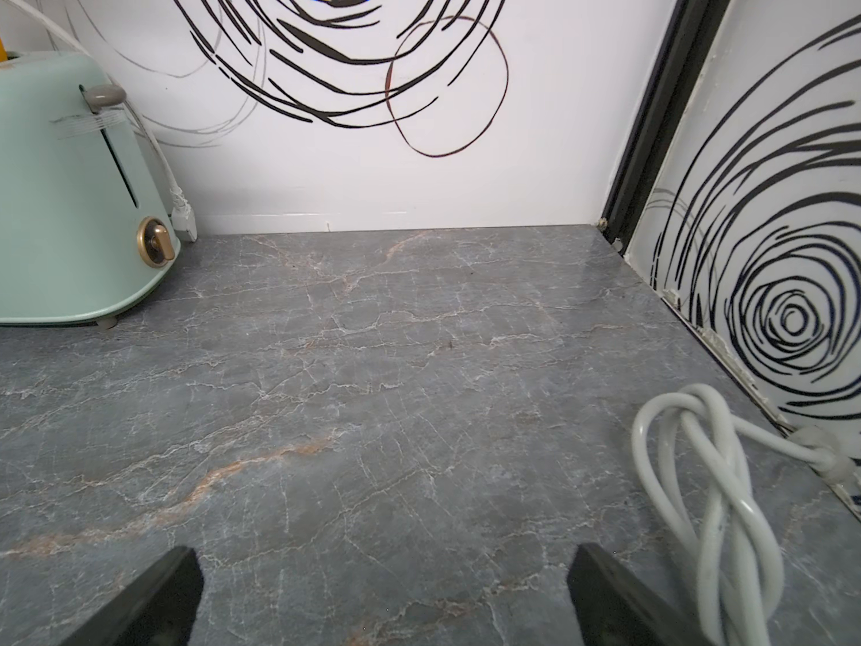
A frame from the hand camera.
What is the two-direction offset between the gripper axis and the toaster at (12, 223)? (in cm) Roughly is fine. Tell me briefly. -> Move the gripper 25 centimetres left and 4 centimetres up.
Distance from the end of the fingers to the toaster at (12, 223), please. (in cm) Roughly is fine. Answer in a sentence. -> From the end effector fingertips to the toaster at (12, 223) it is 32 centimetres.
